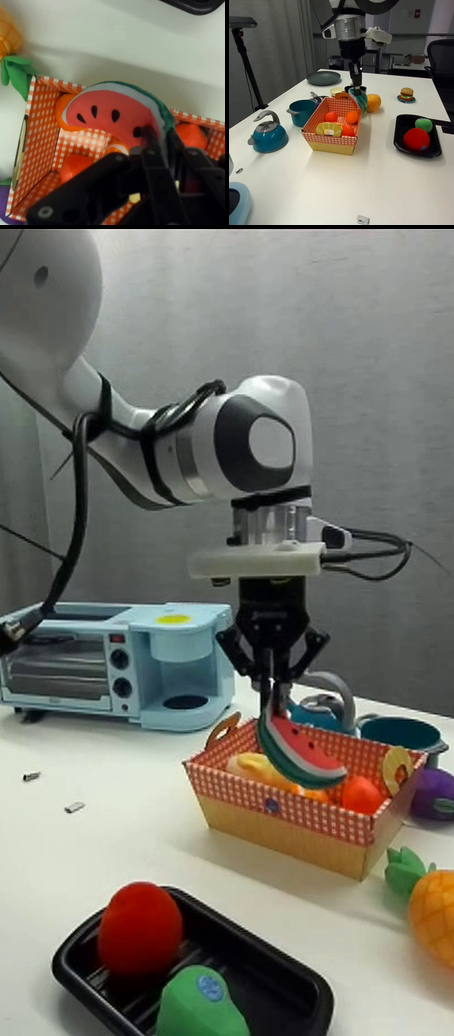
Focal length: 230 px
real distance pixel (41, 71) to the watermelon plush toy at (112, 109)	21cm
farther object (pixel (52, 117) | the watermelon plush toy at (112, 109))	pixel (52, 117)
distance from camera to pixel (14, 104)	36cm
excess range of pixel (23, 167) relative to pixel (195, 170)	17cm
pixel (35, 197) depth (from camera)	31cm
